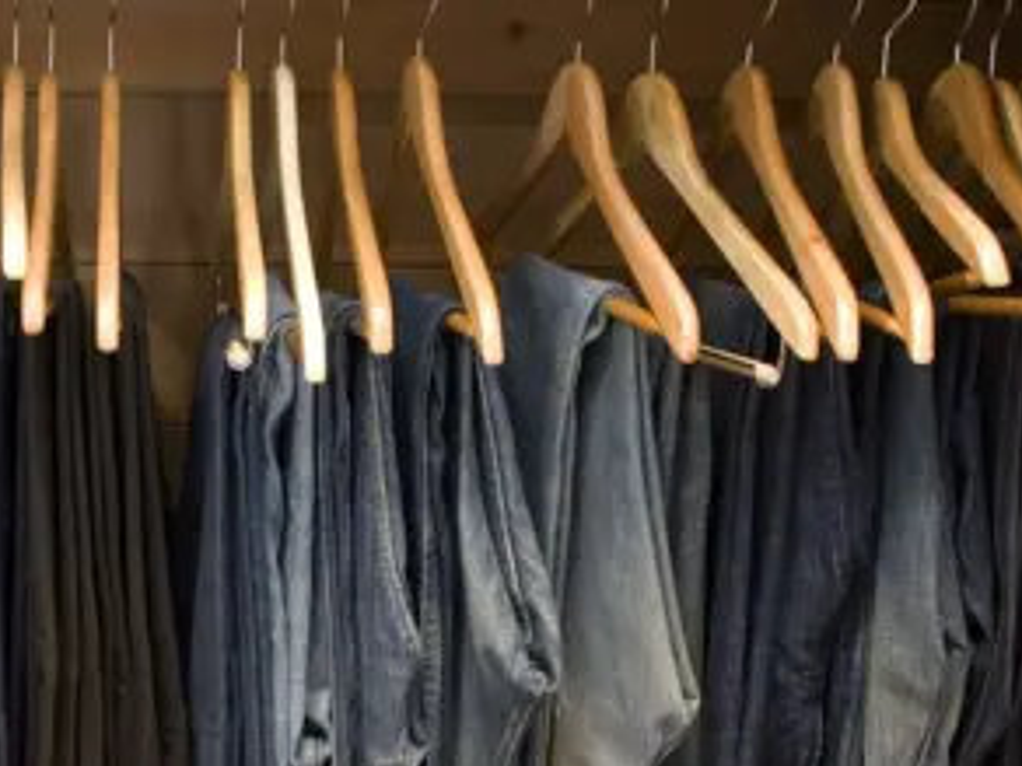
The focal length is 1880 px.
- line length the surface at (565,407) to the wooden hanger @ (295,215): 18.1 cm
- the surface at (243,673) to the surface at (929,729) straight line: 39.0 cm
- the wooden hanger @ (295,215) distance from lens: 102.5 cm
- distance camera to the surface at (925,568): 106.1 cm
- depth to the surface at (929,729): 106.7 cm
